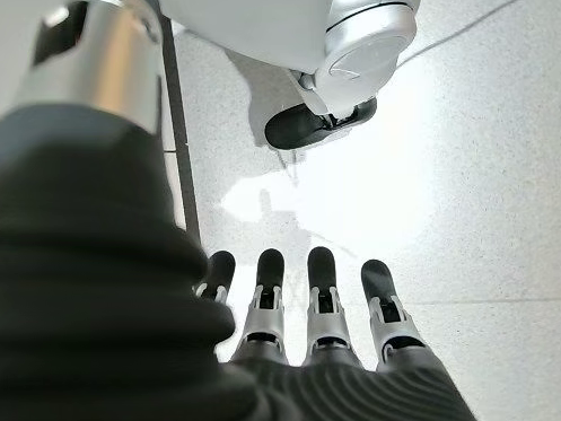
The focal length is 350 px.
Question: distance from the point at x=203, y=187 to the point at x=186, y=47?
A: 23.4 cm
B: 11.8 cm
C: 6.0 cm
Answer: A

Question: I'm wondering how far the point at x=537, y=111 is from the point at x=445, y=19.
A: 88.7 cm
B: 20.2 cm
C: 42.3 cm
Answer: B

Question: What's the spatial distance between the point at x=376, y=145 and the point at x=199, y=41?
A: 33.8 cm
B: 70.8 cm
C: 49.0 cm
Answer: A

